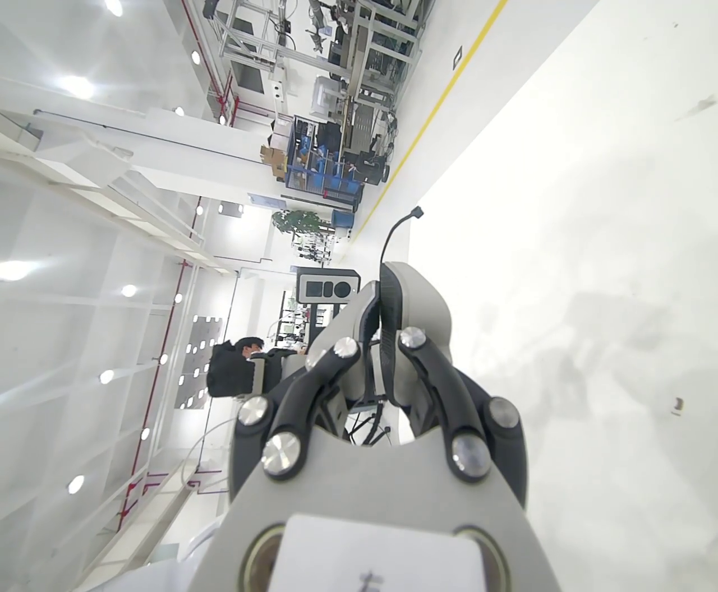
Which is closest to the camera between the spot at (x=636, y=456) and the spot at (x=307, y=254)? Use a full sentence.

Between the spot at (x=636, y=456) and the spot at (x=307, y=254), the one that comes first in depth is the spot at (x=636, y=456).

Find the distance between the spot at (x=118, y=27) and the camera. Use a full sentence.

The distance between the lens and the spot at (x=118, y=27) is 3.62 meters.

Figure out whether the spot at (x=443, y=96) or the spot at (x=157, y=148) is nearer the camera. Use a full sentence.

Measured from the camera, the closer of the spot at (x=157, y=148) and the spot at (x=443, y=96) is the spot at (x=443, y=96).

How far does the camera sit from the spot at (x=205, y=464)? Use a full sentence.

Looking through the camera, the spot at (x=205, y=464) is about 5.17 meters away.

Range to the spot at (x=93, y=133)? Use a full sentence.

The spot at (x=93, y=133) has a depth from the camera of 3.65 meters.

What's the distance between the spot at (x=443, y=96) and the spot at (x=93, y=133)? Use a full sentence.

The distance separating the spot at (x=443, y=96) and the spot at (x=93, y=133) is roughly 5.01 meters.

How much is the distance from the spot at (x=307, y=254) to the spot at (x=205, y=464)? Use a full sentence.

The distance separating the spot at (x=307, y=254) and the spot at (x=205, y=464) is roughly 4.93 meters.

